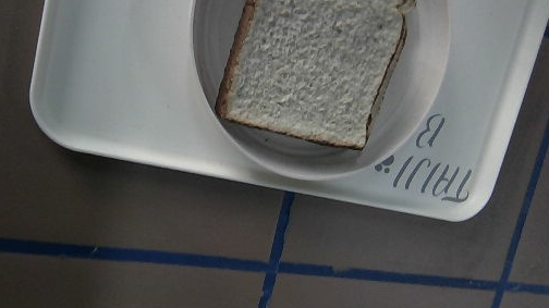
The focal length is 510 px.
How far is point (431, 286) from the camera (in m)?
0.46
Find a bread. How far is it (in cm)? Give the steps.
Location: (320, 35)
Edges: (243, 10), (398, 56)
Apparent span = √((398 - 243)² + (56 - 10)²) = 162 px
Real span ≈ 10.8 cm
Distance = focal length × real span / apparent span = 510 × 10.8 / 162 = 34.0 cm
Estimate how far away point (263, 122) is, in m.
0.33
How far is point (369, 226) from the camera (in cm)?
41.9
